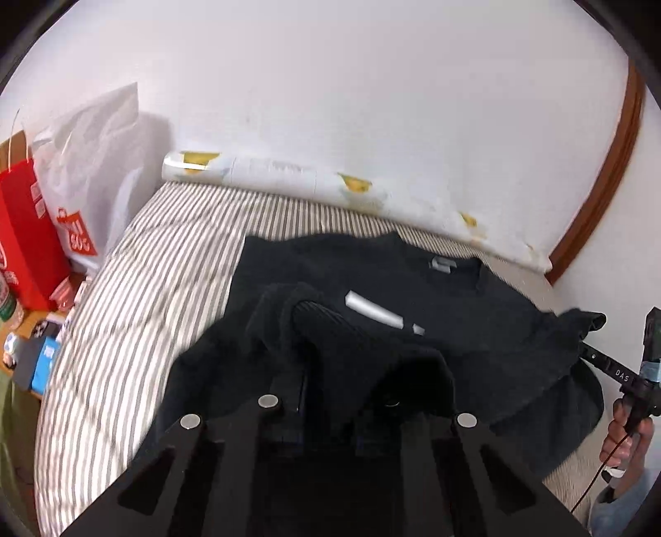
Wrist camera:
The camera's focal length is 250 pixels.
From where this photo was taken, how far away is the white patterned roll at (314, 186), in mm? Approximately 349 mm
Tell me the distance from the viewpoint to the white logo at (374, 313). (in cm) Approximately 22.3 cm
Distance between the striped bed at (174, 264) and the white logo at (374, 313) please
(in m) Approximately 0.200 m
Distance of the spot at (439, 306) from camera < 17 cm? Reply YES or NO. NO
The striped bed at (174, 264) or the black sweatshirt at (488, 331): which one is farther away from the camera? The black sweatshirt
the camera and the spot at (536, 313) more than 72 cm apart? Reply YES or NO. NO
